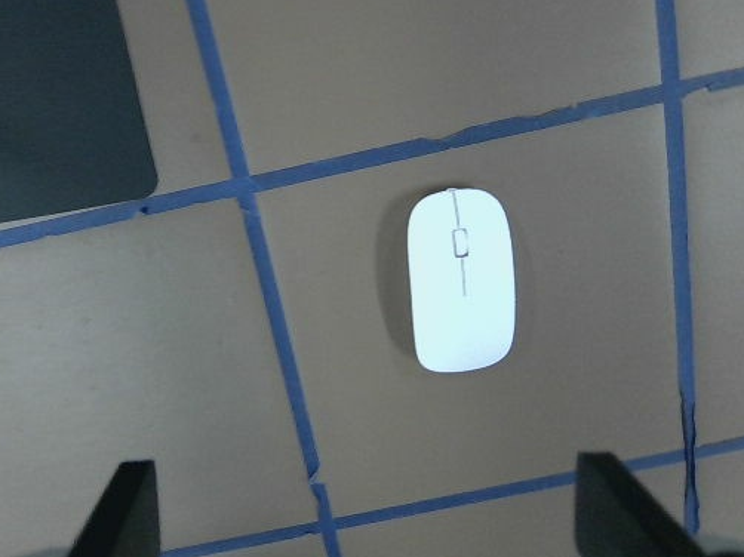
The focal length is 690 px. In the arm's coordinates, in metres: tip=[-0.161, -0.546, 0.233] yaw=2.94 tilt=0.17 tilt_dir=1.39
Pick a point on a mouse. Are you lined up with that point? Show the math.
Mouse: pixel (458, 227)
Going straight down, the gripper lands at: (331, 217)
Offset right in the image ~ 0.070 m
Offset up in the image ~ -0.004 m
Image right, in the arm's axes = (cos(yaw), sin(yaw)) = (cos(2.94), sin(2.94)) = (-0.980, 0.200)
Image up, in the arm's axes = (-sin(yaw), cos(yaw)) = (-0.200, -0.980)
Move = offset right * image right + offset up * image up = 0.070 * (-0.980, 0.200) + (-0.004) * (-0.200, -0.980) = (-0.068, 0.018) m
Target = tip + move = (-0.161, -0.546) + (-0.068, 0.018) = (-0.229, -0.528) m
Distance to move = sqrt((-0.068)**2 + 0.018**2) = 0.070 m
Lined up (within 0.02 m)? 0.070 >= 0.02, so no
